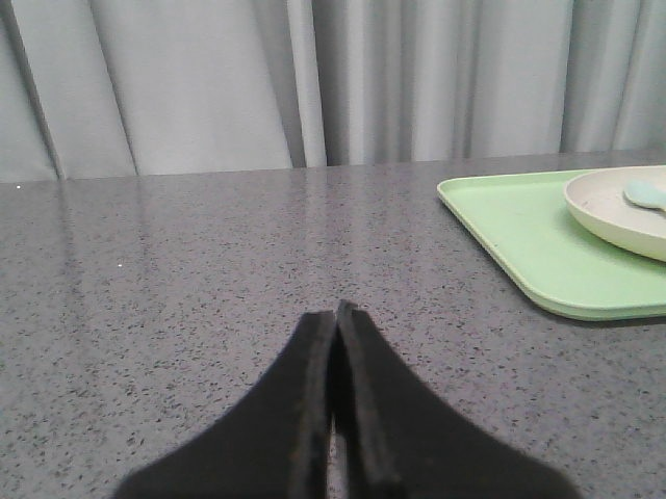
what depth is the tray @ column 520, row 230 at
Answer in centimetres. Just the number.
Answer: 42.3
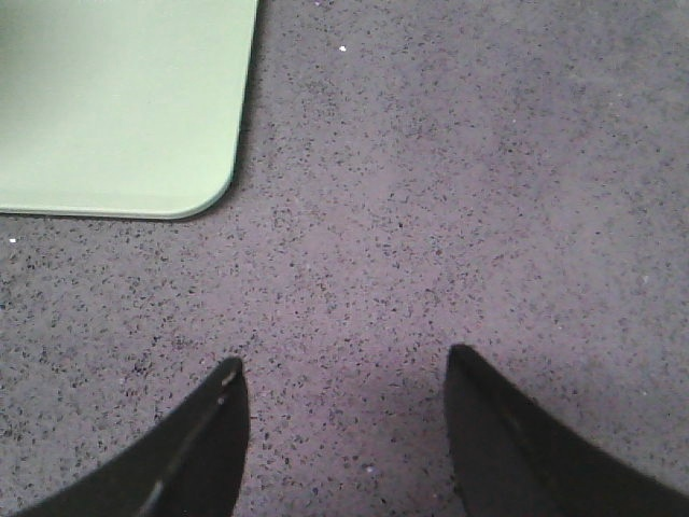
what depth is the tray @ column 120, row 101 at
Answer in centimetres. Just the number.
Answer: 33.6
